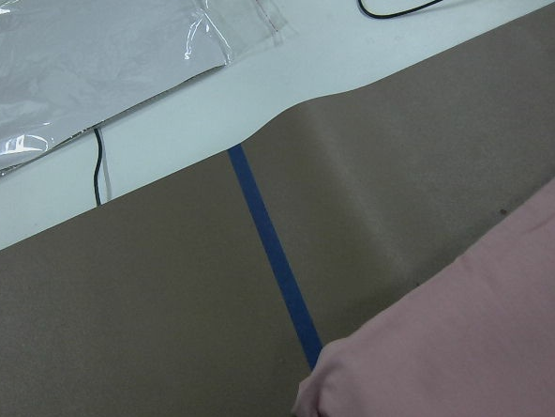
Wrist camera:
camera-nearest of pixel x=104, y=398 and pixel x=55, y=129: pixel x=104, y=398
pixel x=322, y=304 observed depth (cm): 23
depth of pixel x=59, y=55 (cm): 54
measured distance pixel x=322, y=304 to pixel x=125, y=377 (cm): 12
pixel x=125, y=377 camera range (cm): 24
